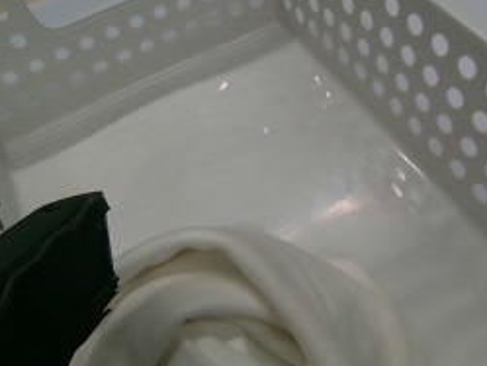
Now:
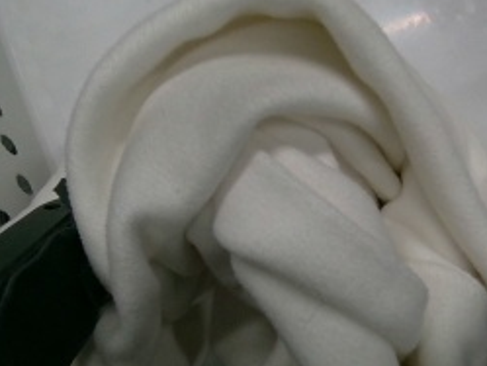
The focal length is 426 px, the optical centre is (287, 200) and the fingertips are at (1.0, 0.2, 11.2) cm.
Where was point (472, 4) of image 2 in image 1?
[399, 191]
